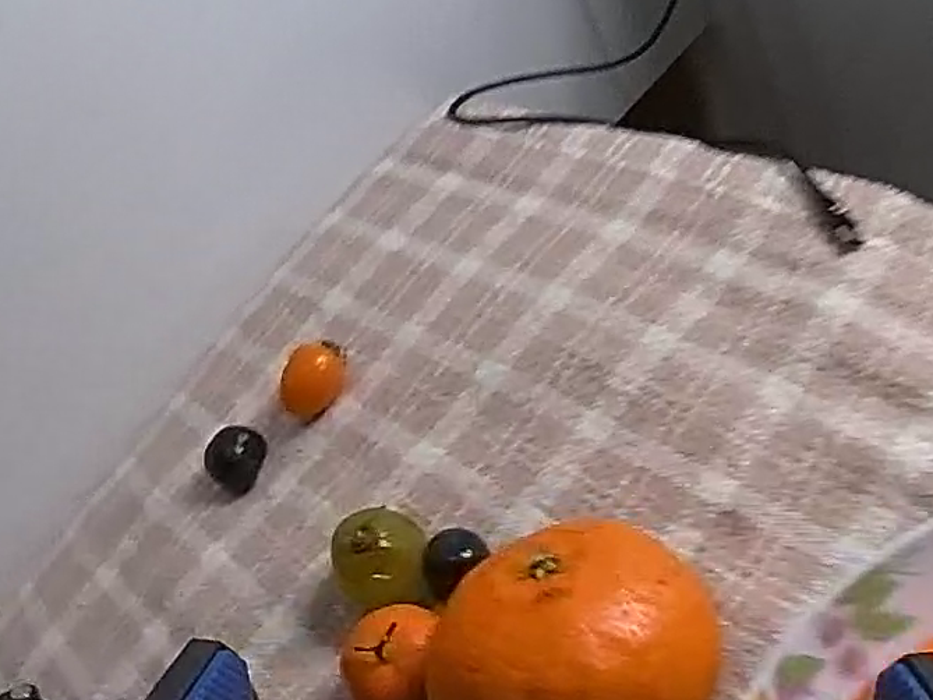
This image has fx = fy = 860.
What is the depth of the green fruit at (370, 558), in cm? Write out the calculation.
True size ≈ 2.9 cm
Opposite edges: (330, 561), (422, 555)
Apparent size = sqrt((422 - 330)^2 + (561 - 555)^2) = 92 px
Depth = focal length * true size / apparent size = 860 * 2.9 / 92 = 27.1 cm
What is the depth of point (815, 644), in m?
0.188
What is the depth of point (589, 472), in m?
0.275
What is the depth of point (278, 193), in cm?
40.7
